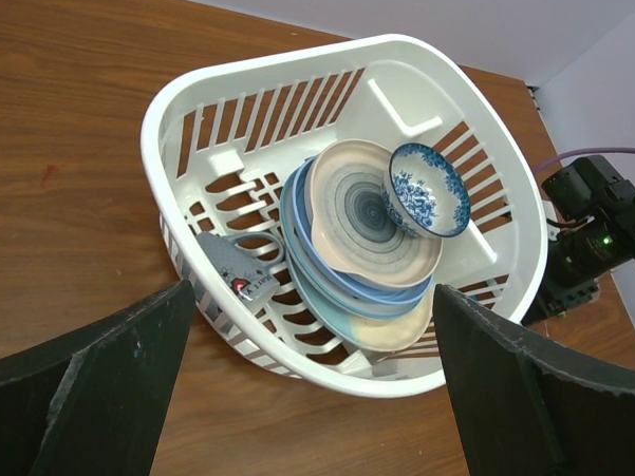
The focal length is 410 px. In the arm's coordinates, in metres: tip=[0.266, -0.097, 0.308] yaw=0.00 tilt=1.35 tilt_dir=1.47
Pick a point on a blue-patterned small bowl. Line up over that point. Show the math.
Blue-patterned small bowl: pixel (425, 193)
Spot straight below the gripper: (196, 387)
Error right in the picture ≈ 0.234 m
Error up in the picture ≈ 0.230 m
Picture right, in the arm's axes = (cos(yaw), sin(yaw)) = (cos(0.00), sin(0.00)) = (1.000, 0.000)
Picture up, in the arm's axes = (-sin(yaw), cos(yaw)) = (0.000, 1.000)
Move = error right × picture right + error up × picture up = 0.234 × (1.000, 0.000) + 0.230 × (0.000, 1.000) = (0.234, 0.230) m
New position = tip + move = (0.266, -0.097) + (0.234, 0.230) = (0.500, 0.133) m
Distance to move = √(0.234² + 0.230²) = 0.328 m
Lined up before moving (within 0.02 m)? 0.328 ≥ 0.02, so no
